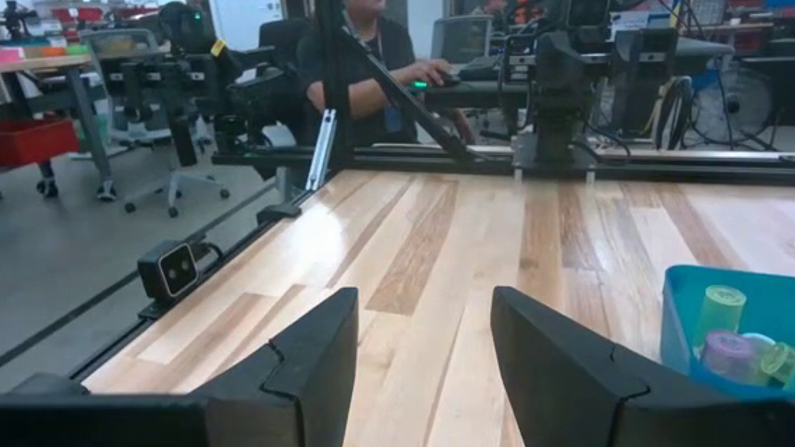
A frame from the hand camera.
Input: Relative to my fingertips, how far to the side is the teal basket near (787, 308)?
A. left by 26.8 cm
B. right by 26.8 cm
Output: B. right by 26.8 cm
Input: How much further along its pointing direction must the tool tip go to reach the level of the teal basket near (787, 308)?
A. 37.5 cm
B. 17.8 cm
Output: B. 17.8 cm
